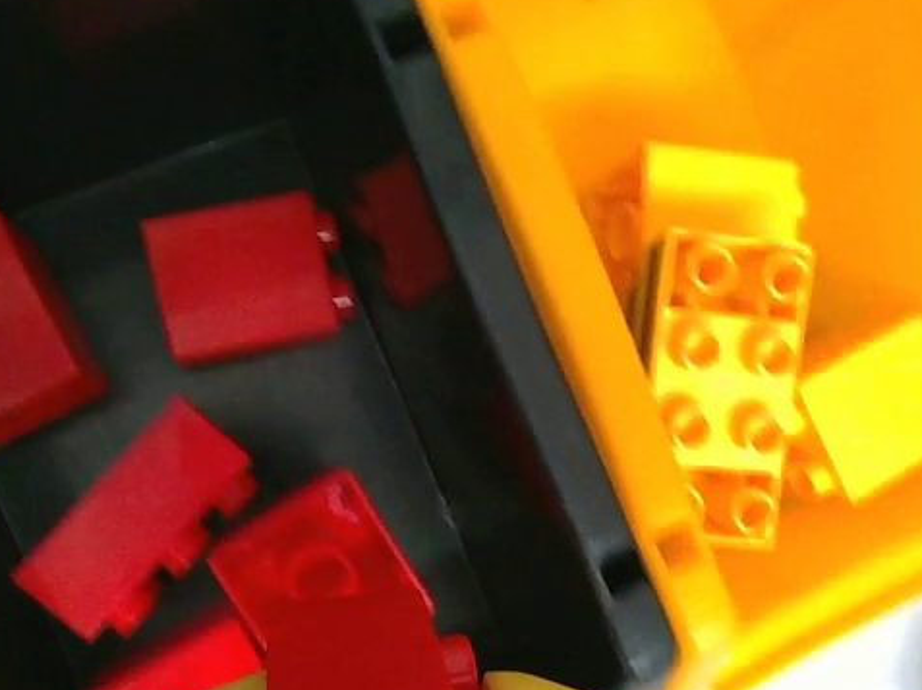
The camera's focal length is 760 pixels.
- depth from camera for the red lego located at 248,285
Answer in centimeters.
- 17.1cm.
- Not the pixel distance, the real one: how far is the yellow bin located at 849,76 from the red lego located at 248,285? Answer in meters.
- 0.151m.
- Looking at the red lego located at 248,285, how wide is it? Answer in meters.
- 0.038m.
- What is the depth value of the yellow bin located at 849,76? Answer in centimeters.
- 18.0cm.
